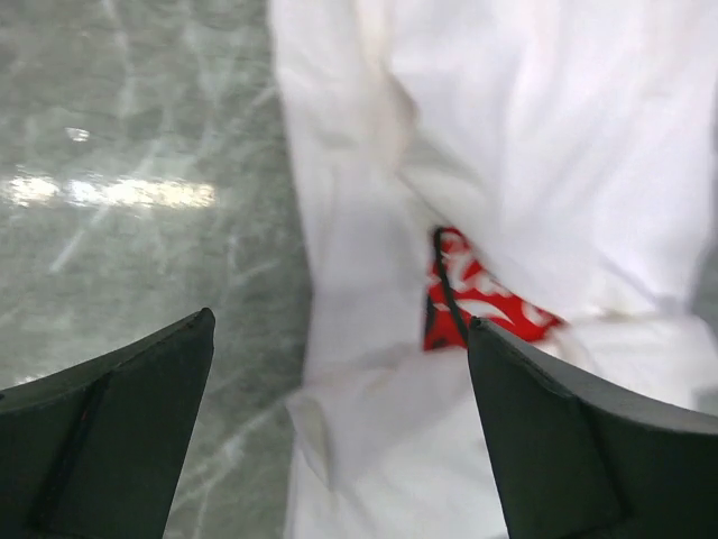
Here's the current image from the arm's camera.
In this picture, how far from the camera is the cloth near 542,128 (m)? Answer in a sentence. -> The distance between the lens and the cloth near 542,128 is 0.274 m.
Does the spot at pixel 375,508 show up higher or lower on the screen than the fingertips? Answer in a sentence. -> In the frame, the spot at pixel 375,508 appears lower than the fingertips.
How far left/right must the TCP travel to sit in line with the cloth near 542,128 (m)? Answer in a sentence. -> For the fingers to line up with the cloth near 542,128, the hand should shift 0.120 m right.
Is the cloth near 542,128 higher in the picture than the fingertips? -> Yes.
